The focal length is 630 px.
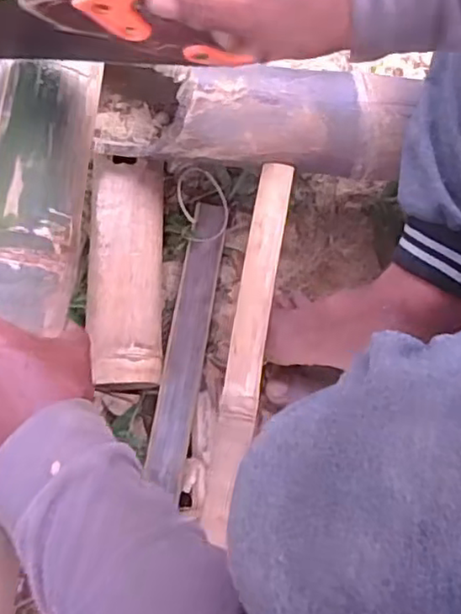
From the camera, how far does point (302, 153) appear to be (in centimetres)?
54.5

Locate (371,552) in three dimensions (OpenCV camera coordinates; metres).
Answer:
(0.040, 0.066, 0.189)

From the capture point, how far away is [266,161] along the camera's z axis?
0.554 metres

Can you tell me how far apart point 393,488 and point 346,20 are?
0.231 meters

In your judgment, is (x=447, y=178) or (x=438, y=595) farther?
(x=447, y=178)

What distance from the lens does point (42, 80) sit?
1.463ft

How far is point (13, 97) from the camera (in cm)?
44.7

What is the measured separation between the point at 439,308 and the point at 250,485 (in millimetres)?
314

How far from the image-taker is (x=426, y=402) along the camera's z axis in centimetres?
20.6

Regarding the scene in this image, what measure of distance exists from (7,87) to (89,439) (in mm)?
262

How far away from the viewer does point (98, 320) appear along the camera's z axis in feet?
1.883

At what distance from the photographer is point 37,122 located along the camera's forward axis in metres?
0.443

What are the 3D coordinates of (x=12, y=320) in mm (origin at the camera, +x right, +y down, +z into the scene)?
(-140, 4, 419)

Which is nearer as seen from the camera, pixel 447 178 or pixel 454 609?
pixel 454 609

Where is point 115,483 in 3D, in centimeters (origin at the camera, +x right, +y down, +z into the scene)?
(-5.7, 8.4, 34.4)

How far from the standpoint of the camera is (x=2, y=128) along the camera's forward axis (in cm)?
44.8

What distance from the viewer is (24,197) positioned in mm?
435

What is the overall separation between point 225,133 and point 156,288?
15.9 cm

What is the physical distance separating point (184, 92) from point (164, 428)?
1.004 ft

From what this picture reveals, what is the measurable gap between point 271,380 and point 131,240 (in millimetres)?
183
